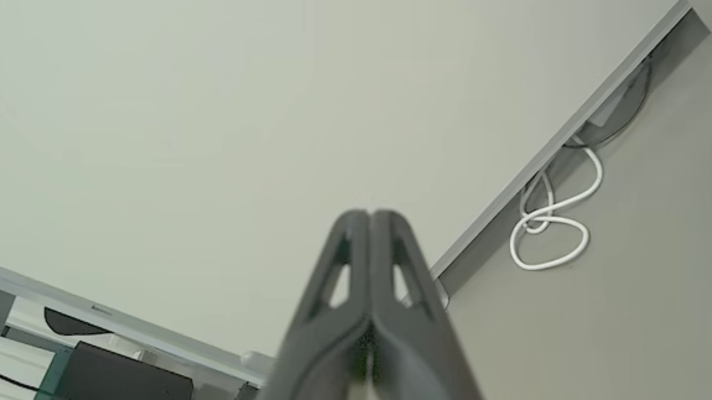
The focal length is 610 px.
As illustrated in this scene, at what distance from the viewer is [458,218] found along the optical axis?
89.0 centimetres

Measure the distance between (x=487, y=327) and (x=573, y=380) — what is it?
7.86 inches

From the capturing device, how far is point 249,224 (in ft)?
2.923

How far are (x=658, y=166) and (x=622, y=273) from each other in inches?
5.49

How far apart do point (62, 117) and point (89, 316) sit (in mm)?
379

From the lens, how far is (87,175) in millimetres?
837

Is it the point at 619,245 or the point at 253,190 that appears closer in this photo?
the point at 619,245

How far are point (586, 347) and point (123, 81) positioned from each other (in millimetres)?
646

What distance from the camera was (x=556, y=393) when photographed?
71.5 cm

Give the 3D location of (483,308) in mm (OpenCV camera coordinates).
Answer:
(192, 166, 912)

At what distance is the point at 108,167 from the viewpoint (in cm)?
83.0

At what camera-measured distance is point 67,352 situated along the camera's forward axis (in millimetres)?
2116

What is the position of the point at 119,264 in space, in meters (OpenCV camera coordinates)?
(-0.363, 0.099, 0.937)

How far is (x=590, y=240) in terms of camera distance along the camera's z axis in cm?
77.3

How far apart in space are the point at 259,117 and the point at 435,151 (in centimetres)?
23.8

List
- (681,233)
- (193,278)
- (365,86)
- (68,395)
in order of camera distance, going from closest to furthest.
(681,233)
(365,86)
(193,278)
(68,395)

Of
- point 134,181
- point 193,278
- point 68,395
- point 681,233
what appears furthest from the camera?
point 68,395

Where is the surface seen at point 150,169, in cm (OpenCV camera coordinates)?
(-28.1, -4.2, 83.3)

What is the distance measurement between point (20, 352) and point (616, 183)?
1985mm

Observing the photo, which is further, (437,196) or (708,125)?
(437,196)

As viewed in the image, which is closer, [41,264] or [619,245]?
[619,245]

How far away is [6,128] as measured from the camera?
793 millimetres

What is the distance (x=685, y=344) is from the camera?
0.591m
